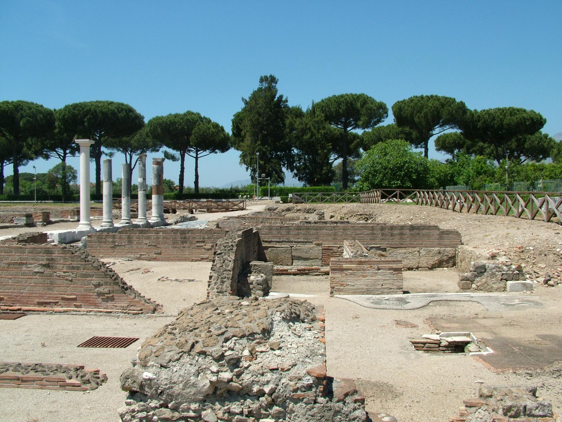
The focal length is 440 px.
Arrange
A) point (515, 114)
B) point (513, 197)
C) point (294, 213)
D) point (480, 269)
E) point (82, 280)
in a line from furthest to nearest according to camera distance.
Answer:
1. point (515, 114)
2. point (294, 213)
3. point (513, 197)
4. point (480, 269)
5. point (82, 280)

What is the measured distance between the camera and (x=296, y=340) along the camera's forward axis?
386cm

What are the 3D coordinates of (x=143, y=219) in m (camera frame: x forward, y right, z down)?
(23.17, -7.18, 0.45)

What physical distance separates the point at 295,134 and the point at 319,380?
5191 centimetres

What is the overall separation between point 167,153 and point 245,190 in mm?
11687

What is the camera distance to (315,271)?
12812 mm

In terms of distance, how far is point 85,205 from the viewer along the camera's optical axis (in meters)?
19.7

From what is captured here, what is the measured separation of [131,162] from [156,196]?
126ft

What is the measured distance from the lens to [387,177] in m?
34.4

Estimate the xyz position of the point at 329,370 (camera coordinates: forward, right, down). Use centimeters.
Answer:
(577, 64, 209)

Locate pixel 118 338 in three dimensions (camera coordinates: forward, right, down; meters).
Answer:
(6.86, -2.52, 1.97)

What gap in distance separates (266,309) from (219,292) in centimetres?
442

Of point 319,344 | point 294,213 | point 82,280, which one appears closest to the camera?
point 319,344

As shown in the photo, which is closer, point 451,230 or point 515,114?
point 451,230

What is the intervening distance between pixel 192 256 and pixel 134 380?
36.6 feet

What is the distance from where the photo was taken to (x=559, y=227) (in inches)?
560

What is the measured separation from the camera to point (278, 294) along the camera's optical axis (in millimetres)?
10188

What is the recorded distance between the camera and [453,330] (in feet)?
23.0

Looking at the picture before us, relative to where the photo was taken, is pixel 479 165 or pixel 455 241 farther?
pixel 479 165

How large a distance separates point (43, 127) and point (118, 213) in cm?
2051

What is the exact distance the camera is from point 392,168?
34.3 metres

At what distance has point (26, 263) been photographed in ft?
28.5

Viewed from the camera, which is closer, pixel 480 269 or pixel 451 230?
pixel 480 269
